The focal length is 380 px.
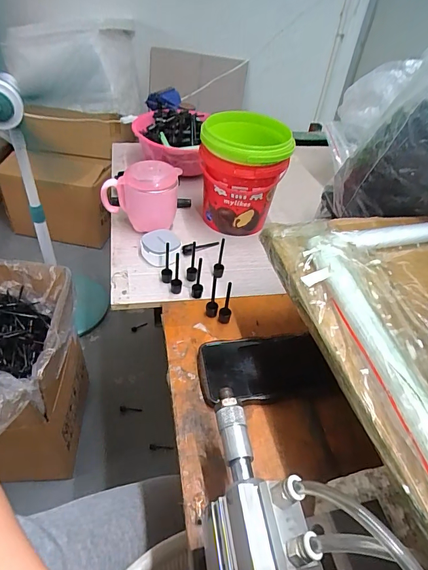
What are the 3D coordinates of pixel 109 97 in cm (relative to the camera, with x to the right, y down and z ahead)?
(-41.6, -74.6, 150.2)

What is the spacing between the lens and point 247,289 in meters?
0.526

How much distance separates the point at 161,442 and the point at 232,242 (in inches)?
28.58

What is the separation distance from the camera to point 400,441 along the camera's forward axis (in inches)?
9.05

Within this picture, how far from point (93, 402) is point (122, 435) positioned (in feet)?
0.468

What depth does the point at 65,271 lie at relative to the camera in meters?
0.898

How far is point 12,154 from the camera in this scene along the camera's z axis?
140.1 centimetres

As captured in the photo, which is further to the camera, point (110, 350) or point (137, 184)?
point (110, 350)

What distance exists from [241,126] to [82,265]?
128.5cm

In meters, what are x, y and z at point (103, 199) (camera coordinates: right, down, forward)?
(-0.165, -0.128, 0.565)

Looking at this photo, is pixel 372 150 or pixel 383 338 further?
pixel 372 150

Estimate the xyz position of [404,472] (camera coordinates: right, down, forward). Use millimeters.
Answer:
(112, 111, 223)

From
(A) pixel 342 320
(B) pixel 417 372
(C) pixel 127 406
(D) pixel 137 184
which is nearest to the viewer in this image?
(B) pixel 417 372

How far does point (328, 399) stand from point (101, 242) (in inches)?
56.13

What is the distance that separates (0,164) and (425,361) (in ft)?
5.298

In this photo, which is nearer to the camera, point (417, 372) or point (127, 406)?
point (417, 372)

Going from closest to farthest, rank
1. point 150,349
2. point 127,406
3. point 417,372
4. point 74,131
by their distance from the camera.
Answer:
point 417,372, point 74,131, point 127,406, point 150,349

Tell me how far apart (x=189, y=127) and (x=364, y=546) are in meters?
0.661

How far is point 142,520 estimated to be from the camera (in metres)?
0.485

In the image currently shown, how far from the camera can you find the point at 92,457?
1072mm

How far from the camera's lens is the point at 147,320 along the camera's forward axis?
1349 mm

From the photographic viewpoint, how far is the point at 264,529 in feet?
0.767

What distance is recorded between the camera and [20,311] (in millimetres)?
909
